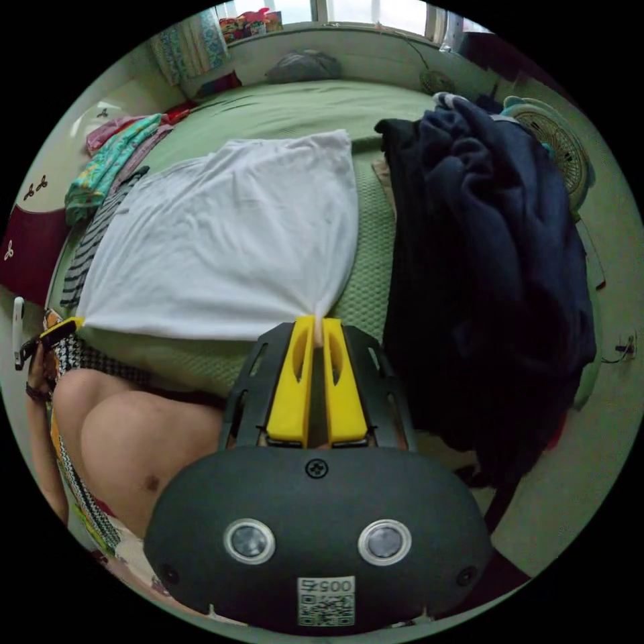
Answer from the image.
(1) Checking: how far is pixel (371, 312) from my camera right now in mm? Just the number.
Solution: 174
(2) What's the spatial distance between pixel (371, 201) and pixel (407, 335) in mm? Just the number.
Solution: 170
(3) Find the distance between pixel (355, 192) and the camera. Measure in mm. Just the number.
Solution: 196
(4) is pixel (441, 261) nearer to camera compared to pixel (407, 335)
Solution: yes
(5) depth of pixel (367, 382)
Measure in mm. Just the number.
Solution: 76
(6) Is pixel (371, 201) nearer than 300 millimetres to the camera or not?
Solution: yes
